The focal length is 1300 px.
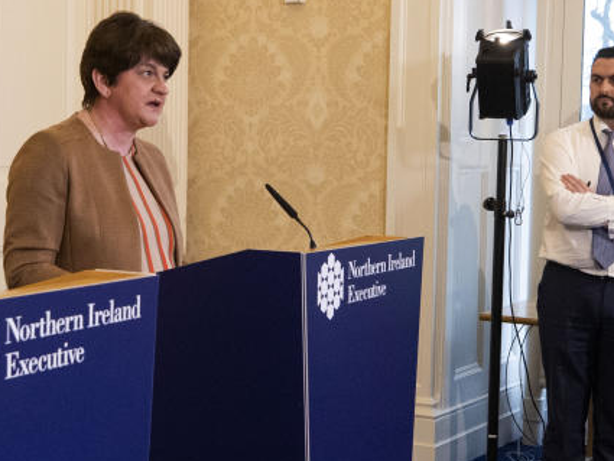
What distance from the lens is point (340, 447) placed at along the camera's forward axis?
2001mm

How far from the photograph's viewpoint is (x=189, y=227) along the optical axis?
5488mm

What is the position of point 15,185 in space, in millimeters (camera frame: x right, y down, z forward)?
(-588, -90, 2593)

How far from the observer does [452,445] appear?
526 cm

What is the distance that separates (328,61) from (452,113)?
1.80 feet

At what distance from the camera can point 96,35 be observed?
8.93 ft

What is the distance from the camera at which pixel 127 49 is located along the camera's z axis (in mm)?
2651

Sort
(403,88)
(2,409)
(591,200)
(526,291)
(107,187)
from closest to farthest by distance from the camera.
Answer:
(2,409) < (107,187) < (591,200) < (403,88) < (526,291)

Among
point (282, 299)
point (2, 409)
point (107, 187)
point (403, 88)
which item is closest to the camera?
point (2, 409)

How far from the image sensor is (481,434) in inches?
219

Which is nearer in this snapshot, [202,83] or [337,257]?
[337,257]

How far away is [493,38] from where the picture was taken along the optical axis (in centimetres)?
469

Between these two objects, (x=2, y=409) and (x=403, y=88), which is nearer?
(x=2, y=409)

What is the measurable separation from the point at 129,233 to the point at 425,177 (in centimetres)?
258

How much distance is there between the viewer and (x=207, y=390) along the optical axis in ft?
6.60

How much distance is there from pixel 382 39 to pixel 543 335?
4.97ft

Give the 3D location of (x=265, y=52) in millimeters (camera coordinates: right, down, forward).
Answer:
(-173, -727, 5328)

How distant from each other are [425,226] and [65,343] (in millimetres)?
3829

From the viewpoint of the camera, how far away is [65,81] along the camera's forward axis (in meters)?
4.90

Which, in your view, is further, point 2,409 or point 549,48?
point 549,48

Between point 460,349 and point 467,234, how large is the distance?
469mm

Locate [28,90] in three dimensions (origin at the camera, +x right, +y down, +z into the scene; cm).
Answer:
(-102, -51, 470)

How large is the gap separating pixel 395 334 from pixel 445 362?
307 centimetres
